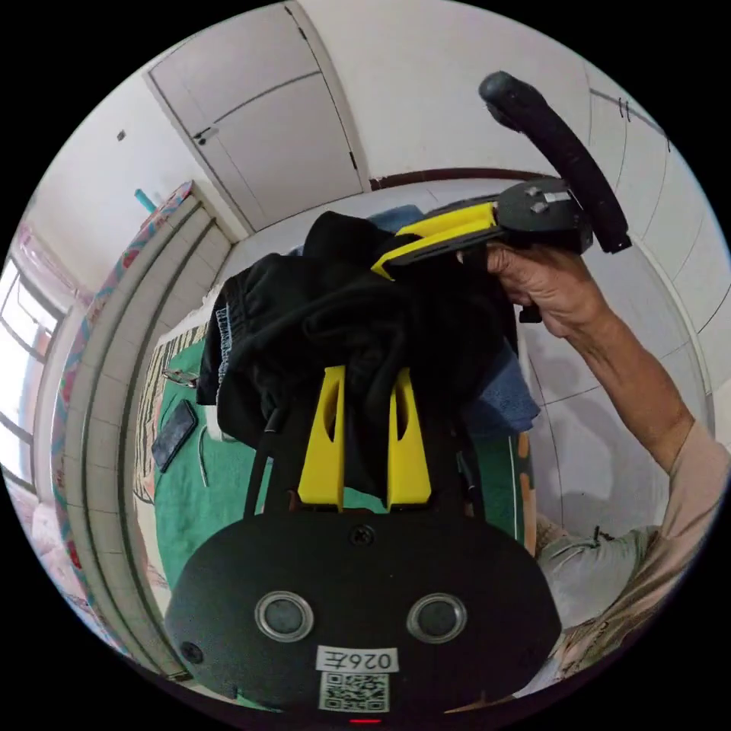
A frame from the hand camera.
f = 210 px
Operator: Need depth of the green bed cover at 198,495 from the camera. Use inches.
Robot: 13.8 inches
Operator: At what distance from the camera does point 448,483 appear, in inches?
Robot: 2.6 inches
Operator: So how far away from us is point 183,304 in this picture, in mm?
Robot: 1238 millimeters
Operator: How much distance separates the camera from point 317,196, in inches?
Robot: 60.2 inches
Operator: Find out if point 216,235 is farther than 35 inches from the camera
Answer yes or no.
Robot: yes
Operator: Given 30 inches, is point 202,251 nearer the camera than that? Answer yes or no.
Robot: no
